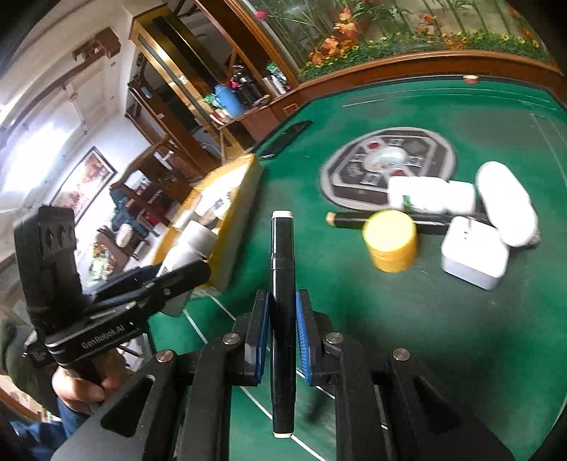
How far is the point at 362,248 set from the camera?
0.625 feet

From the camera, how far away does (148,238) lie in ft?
11.137

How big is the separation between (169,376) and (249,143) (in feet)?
7.740

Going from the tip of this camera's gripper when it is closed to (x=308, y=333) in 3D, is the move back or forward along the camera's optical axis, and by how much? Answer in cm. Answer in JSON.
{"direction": "back", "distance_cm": 4.7}

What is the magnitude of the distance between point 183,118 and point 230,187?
12.890ft

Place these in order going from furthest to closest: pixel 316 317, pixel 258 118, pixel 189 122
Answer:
pixel 189 122
pixel 258 118
pixel 316 317

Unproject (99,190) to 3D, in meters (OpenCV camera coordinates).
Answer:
(-4.065, -1.063, 3.488)

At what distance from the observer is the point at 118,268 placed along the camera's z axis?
3.378m

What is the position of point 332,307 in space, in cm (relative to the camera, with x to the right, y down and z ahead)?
(4.1, 5.7, 17.1)

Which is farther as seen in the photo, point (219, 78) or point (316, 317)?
point (219, 78)

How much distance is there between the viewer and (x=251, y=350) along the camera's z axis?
7.4cm

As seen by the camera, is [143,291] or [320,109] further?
[320,109]

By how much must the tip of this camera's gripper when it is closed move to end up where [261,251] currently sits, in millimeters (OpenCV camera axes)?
(-27, -21, 140)

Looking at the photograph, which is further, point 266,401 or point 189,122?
point 189,122

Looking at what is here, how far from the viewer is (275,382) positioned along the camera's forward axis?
3.93 inches

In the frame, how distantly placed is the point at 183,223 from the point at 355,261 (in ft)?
1.082

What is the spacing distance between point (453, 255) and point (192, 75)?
2.464 metres

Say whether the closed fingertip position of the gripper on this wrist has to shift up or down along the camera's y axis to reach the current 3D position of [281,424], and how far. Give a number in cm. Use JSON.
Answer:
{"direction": "down", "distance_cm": 6.7}

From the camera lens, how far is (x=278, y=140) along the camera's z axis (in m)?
0.501

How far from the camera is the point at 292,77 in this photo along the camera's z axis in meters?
1.228

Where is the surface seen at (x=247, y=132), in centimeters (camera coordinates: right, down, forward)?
(-37.1, -111.1, 208.1)

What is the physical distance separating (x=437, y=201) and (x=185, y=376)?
0.198 m

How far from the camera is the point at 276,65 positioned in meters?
1.219

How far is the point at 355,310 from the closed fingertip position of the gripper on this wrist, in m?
0.065

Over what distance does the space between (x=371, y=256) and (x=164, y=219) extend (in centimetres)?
90.5

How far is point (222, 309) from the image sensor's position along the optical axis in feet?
0.787

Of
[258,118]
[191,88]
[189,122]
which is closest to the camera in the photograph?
[258,118]
